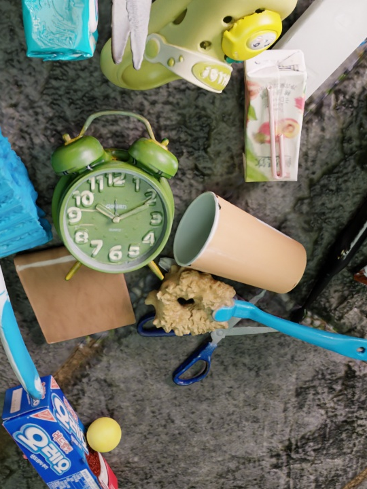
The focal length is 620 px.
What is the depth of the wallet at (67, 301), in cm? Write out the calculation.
Opposite edges: (28, 298), (124, 275)
Actual size parallel to the image plane: about 10.4 cm
Apparent size = sqrt((124 - 28)^2 + (298 - 275)^2) = 99 px
Distance = focal length * actual size / apparent size = 620 * 10.4 / 99 = 65.1 cm
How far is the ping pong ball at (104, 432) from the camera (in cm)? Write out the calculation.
Opposite edges: (103, 416), (103, 452)
Actual size parallel to the image plane: about 4.3 cm
Apparent size = 452 - 416 = 36 px
Distance = focal length * actual size / apparent size = 620 * 4.3 / 36 = 74.1 cm
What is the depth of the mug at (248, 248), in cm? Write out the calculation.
Opposite edges: (177, 227), (306, 263)
Actual size parallel to the image plane: about 13.8 cm
Apparent size = sqrt((306 - 177)^2 + (263 - 227)^2) = 134 px
Distance = focal length * actual size / apparent size = 620 * 13.8 / 134 = 63.9 cm
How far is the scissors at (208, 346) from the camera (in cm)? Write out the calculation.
Opposite edges: (137, 323), (261, 298)
Actual size parallel to the image plane: about 14.4 cm
Apparent size = sqrt((261 - 137)^2 + (323 - 298)^2) = 126 px
Distance = focal length * actual size / apparent size = 620 * 14.4 / 126 = 70.9 cm
